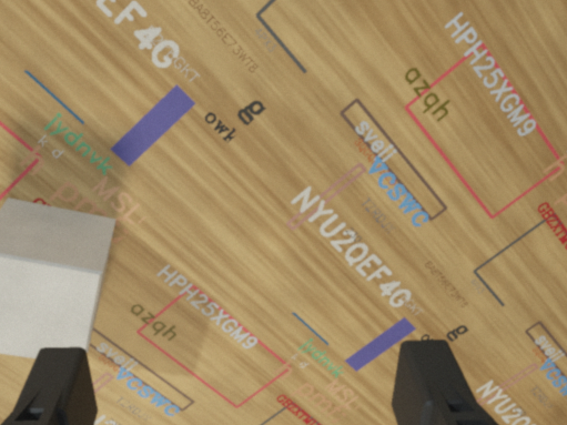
In this picture, how far from the camera is the spot at pixel (14, 313)? Measure in cm. Round it. Spell it out.
Answer: Twenty centimetres
Say whether the spot at pixel (202, 147) is located less than 10 centimetres from the camera that shot this. (Y/N)
Answer: N
Please tell me the depth of the cube at (37, 279) as seen from the camera. Measure in cm. Round it. Spell it out.
Answer: Twenty centimetres
what is distance between the cube at (37, 279) and the spot at pixel (507, 267)
Measure in cm. Round it. Spell it out.
Answer: Twenty-two centimetres
How far do you reckon the spot at pixel (14, 313) is from the spot at pixel (12, 131)? Measure in cm. Round it. Spell it out.
Answer: Seven centimetres
the camera and the spot at pixel (152, 420) less than 10 centimetres apart? (Y/N)
Answer: N
